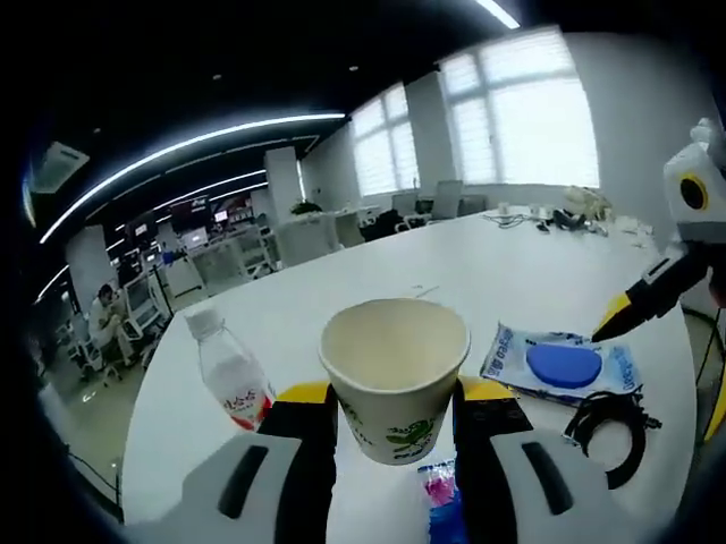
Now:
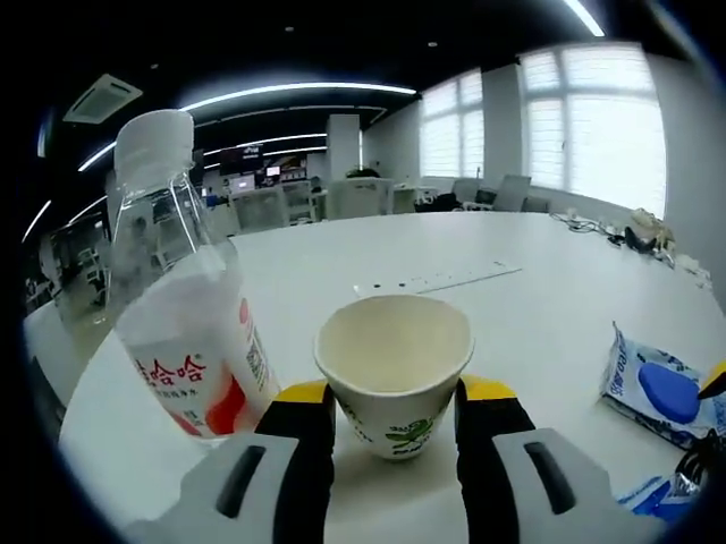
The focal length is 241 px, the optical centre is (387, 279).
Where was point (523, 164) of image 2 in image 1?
[455, 166]
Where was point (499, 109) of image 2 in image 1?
[426, 117]
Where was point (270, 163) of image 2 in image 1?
[217, 208]
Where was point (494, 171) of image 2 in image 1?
[429, 178]
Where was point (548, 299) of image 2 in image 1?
[455, 310]
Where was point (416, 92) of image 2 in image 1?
[345, 115]
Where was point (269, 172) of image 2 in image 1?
[217, 218]
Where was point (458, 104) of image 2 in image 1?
[386, 120]
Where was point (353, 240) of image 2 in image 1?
[305, 289]
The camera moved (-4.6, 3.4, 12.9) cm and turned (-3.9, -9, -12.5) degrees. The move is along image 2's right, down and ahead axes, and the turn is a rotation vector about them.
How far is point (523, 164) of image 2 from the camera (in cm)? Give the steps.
In image 1: (455, 166)
Lens distortion: too large to triangulate
Depth by eye ≈ 221.5 cm
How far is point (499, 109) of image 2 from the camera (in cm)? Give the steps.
In image 1: (426, 117)
Lens distortion: too large to triangulate
Depth by eye ≈ 222.1 cm
